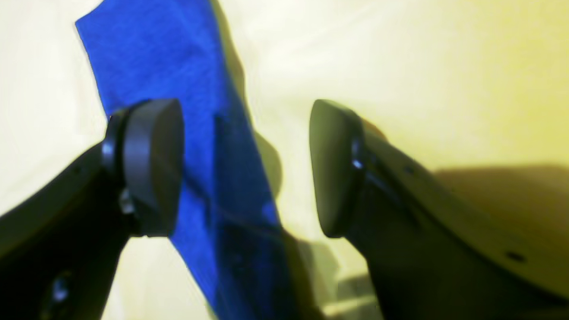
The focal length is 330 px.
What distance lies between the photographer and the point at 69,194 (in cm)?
6.8

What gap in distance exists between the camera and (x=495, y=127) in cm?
10.9

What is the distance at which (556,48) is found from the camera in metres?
0.10

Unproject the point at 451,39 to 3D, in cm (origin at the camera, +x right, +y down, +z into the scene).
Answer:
(5.7, -4.2, 11.3)

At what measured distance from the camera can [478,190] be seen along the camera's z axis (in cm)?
11.2

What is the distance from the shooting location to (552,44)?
10.1 cm

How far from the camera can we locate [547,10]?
0.332 feet

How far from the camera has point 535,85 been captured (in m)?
0.10

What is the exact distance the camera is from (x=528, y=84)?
0.10 meters

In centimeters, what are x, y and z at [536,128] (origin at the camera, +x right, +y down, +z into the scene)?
(7.7, -1.0, 10.5)

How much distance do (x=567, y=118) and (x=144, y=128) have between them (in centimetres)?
12.2

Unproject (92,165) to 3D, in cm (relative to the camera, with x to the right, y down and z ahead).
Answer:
(-4.8, 0.1, 7.8)

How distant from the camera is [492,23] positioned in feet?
0.35
